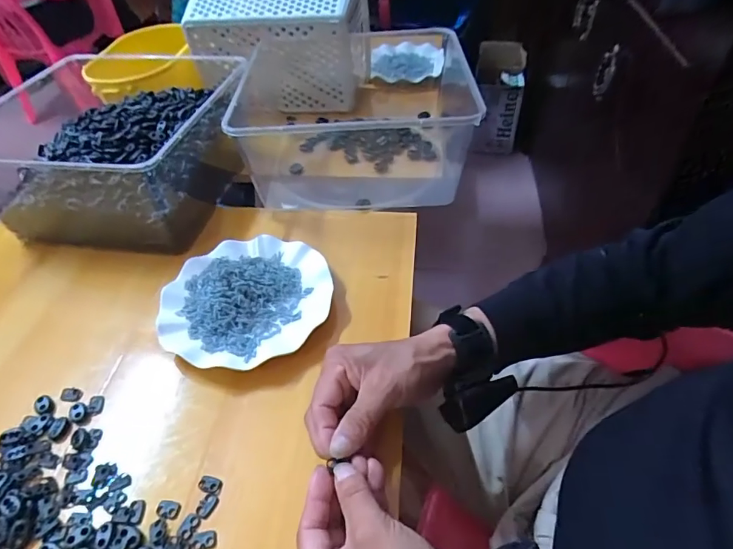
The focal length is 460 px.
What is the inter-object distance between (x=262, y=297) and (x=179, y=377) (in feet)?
0.38

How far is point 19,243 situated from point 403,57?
30.10 inches

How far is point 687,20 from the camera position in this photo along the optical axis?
1.542ft

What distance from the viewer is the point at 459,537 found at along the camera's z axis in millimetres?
520

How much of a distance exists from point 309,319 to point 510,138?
1366 millimetres

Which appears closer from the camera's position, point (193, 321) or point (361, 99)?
point (193, 321)

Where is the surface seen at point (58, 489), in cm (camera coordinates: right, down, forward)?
(-25.9, 18.1, 38.3)

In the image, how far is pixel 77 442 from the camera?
0.41m

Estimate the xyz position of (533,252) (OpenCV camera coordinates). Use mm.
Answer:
(542, -70, 1506)

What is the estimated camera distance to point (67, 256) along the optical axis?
2.008 feet

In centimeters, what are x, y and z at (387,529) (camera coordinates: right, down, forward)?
(1.3, 15.5, 28.0)

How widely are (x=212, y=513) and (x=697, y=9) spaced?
0.65m

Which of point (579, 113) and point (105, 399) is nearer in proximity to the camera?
point (105, 399)

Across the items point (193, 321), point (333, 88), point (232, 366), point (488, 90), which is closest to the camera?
point (232, 366)

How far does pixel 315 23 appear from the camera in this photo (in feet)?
2.31

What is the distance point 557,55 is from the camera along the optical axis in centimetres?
146.4

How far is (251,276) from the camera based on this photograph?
511 millimetres

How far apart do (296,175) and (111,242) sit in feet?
0.89

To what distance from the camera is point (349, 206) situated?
2.058 ft

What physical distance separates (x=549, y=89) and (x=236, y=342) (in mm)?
1459

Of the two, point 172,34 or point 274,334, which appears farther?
point 172,34

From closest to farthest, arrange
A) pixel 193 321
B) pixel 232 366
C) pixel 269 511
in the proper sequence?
pixel 269 511
pixel 232 366
pixel 193 321

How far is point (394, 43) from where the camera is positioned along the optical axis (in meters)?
1.02
